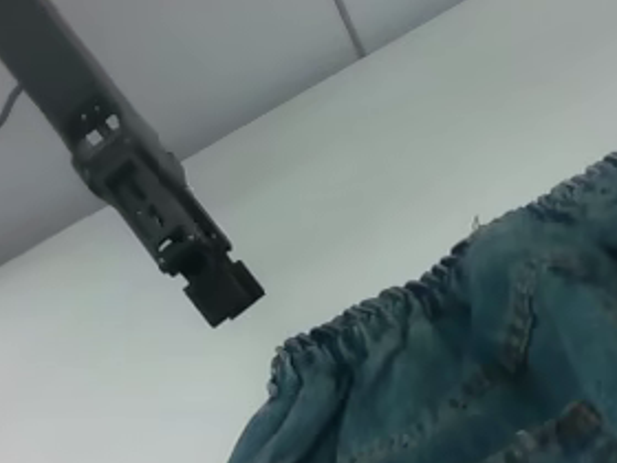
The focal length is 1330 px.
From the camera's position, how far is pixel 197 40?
0.82m

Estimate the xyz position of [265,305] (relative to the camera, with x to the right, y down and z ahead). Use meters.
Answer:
(-0.020, 0.034, 0.608)

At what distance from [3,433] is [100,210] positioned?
254 mm

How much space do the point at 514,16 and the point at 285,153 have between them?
0.530 ft

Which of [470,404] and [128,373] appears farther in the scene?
[128,373]

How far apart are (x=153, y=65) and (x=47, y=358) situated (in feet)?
0.75

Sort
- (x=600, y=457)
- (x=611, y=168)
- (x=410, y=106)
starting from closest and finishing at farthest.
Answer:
(x=600, y=457) < (x=611, y=168) < (x=410, y=106)

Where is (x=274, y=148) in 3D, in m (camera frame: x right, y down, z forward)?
(-0.020, -0.049, 0.785)

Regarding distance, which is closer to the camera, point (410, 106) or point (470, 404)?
point (470, 404)

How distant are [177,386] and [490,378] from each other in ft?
0.57

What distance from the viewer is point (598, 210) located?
0.52m

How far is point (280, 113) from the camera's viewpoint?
2.747 feet

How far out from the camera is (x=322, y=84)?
0.85m

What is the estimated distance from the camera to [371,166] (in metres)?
0.69

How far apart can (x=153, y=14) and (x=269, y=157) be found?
118 millimetres

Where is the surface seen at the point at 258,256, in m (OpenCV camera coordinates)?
(-0.025, 0.013, 0.658)

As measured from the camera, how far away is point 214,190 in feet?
2.52

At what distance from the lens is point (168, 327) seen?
2.089 ft

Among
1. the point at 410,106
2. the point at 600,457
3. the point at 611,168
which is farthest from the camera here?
the point at 410,106

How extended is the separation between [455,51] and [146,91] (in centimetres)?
19.1

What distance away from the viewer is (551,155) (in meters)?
0.61

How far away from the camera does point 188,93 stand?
0.83 meters

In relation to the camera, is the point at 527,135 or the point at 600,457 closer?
the point at 600,457
